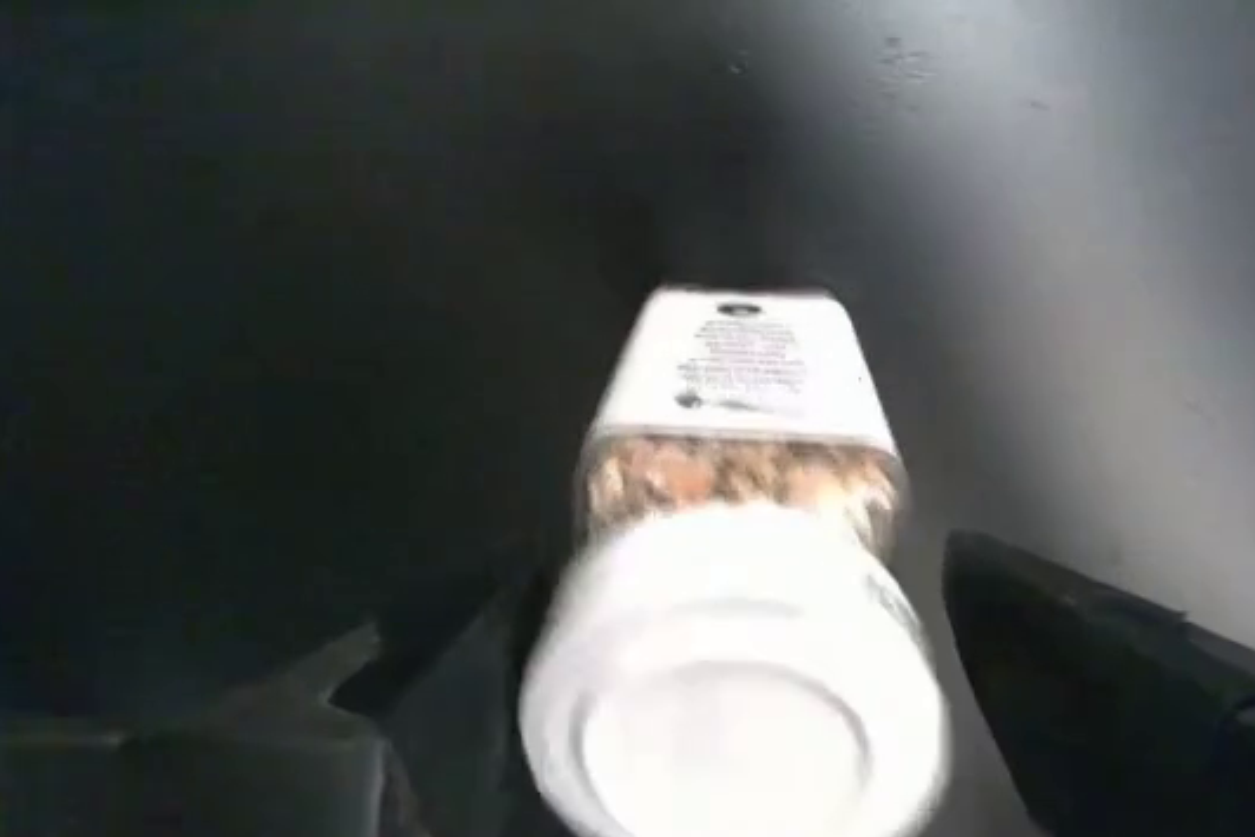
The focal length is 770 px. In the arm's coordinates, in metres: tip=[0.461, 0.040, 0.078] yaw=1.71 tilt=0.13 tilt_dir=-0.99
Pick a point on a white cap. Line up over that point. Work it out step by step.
White cap: at (730, 706)
Going straight down, the gripper lands at: (757, 563)
Error right in the image ≈ -0.002 m
Error up in the image ≈ 0.009 m (measured parallel to the ground, though from here the point appears below the landing spot)
Image right, in the arm's axes = (cos(yaw), sin(yaw)) = (cos(1.71), sin(1.71)) = (-0.139, 0.990)
Image up, in the arm's axes = (-sin(yaw), cos(yaw)) = (-0.990, -0.139)
Move = error right * image right + error up * image up = -0.002 * (-0.139, 0.990) + 0.009 * (-0.990, -0.139) = (-0.009, -0.003) m
Goal = tip + move = (0.461, 0.040) + (-0.009, -0.003) = (0.452, 0.037) m
Length of the move = sqrt((-0.009)^2 + (-0.003)^2) = 0.009 m
Already lined up (within 0.02 m)? 0.009 < 0.02, so yes
